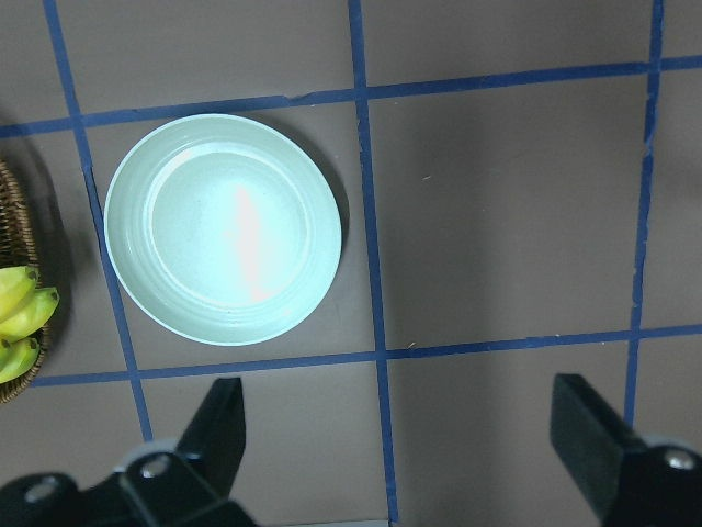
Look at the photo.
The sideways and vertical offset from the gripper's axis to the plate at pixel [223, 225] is 13.7cm left and 1.0cm up.
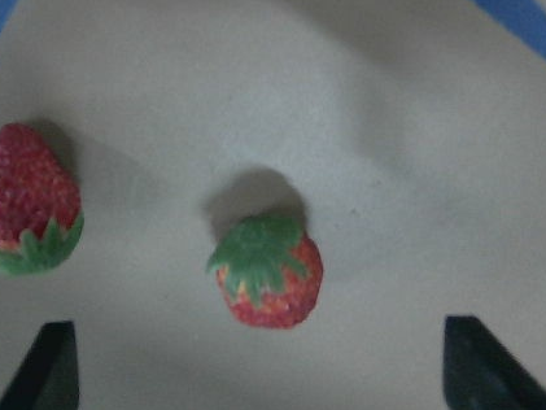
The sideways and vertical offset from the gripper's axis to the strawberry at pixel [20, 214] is 6.0cm left and 3.4cm up.
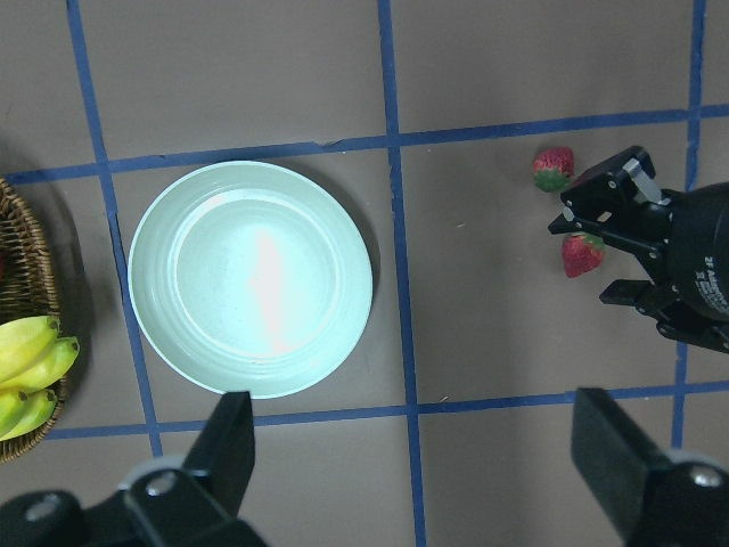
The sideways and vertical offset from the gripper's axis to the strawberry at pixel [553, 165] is 12.0cm right and 6.6cm up.
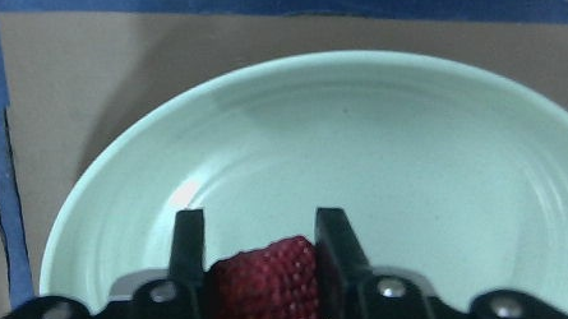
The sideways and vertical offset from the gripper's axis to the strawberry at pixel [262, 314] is 0.2cm left and 0.2cm down.
